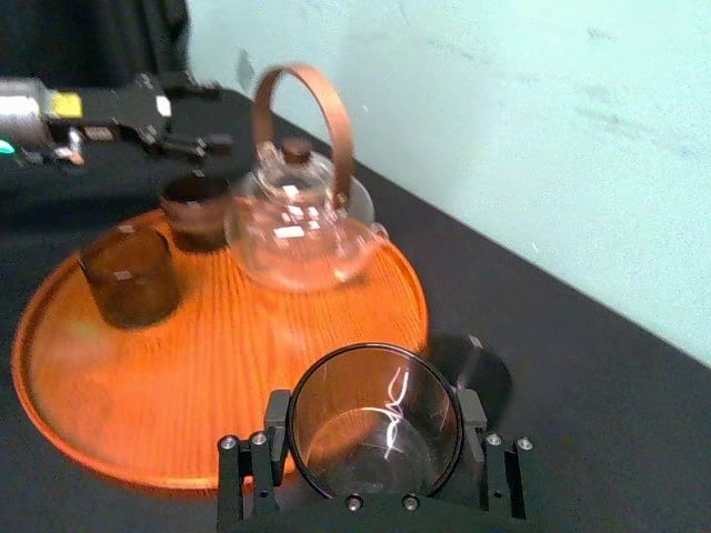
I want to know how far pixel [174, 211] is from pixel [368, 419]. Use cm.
30.2
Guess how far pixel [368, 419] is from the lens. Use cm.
20.0
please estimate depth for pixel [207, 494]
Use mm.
260
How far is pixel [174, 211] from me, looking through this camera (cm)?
41.1
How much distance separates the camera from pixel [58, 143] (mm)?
381
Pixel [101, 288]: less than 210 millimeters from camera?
No.
